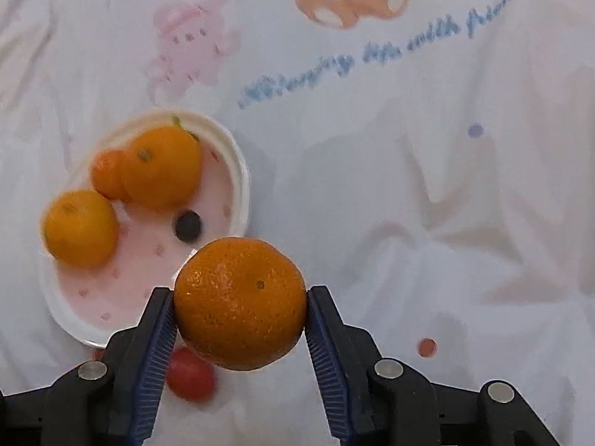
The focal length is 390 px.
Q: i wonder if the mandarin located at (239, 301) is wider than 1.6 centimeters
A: yes
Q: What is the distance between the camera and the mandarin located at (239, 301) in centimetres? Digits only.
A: 10.5
